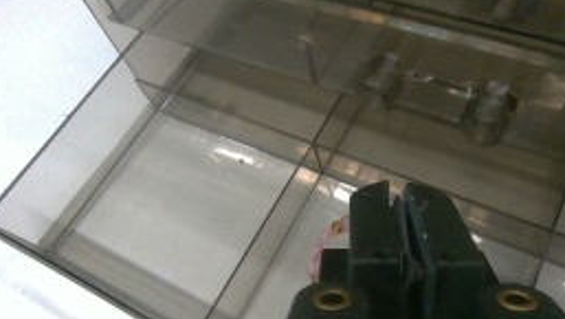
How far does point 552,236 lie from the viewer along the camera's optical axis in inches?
5.08

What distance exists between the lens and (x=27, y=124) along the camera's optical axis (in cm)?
21.0

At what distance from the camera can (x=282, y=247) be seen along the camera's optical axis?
15.1 centimetres

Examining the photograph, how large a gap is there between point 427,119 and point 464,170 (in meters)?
0.050

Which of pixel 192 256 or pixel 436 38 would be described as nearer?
pixel 436 38

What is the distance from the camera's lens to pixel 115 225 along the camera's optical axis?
0.171 metres

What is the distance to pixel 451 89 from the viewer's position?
0.332 ft

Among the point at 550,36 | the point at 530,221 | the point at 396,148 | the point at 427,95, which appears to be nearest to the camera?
the point at 550,36

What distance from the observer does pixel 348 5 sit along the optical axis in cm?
10.3

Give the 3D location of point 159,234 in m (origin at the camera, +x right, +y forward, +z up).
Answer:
(-0.040, 0.165, -0.025)

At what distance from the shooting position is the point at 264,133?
0.578ft

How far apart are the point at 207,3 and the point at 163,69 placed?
0.057 meters

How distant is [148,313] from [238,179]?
0.170 ft

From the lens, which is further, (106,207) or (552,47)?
(106,207)

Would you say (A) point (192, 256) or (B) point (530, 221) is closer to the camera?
(B) point (530, 221)

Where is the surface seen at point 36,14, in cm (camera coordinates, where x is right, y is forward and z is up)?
(-11.5, 25.1, 6.8)

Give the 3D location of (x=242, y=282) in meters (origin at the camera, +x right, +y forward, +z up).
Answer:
(-0.012, 0.148, -0.038)

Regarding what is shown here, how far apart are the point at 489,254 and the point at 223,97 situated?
112 millimetres

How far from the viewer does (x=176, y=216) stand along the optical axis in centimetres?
16.7

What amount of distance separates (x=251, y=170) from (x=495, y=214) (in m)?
0.083

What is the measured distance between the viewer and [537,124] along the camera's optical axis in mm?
97

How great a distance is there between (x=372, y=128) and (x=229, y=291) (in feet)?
0.233

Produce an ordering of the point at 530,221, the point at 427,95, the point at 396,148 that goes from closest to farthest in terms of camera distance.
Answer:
the point at 427,95, the point at 530,221, the point at 396,148
